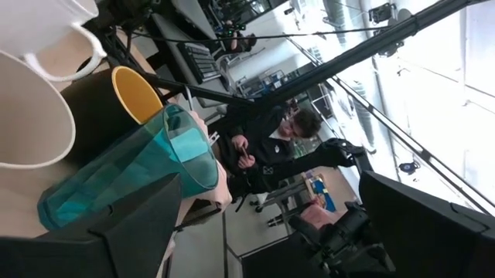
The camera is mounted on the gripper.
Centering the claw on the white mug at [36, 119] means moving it 7 inches left and 0 inches up.
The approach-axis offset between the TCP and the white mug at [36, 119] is 3 inches.
